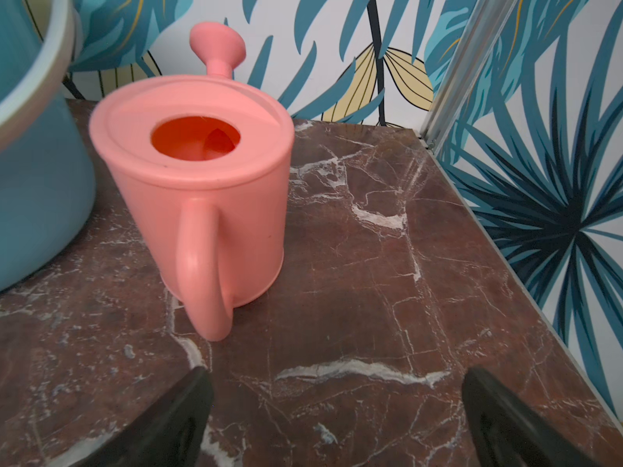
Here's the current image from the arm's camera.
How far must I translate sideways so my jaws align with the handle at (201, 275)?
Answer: 5.7 cm to the left.
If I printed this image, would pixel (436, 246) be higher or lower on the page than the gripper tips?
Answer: Higher.
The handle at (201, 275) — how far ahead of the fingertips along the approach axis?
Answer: ~2.6 cm.
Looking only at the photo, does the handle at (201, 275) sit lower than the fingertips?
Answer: No.
